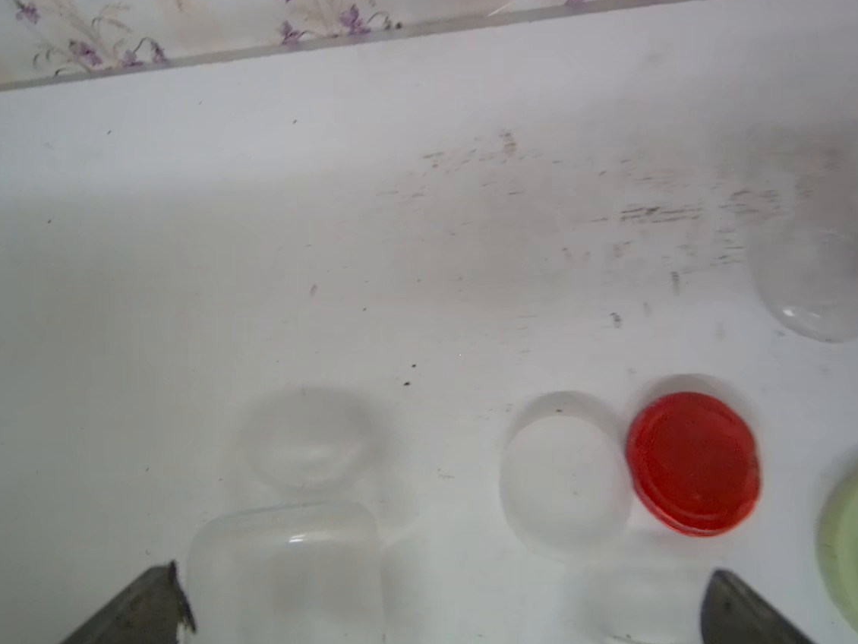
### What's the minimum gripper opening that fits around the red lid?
around 6.1 cm

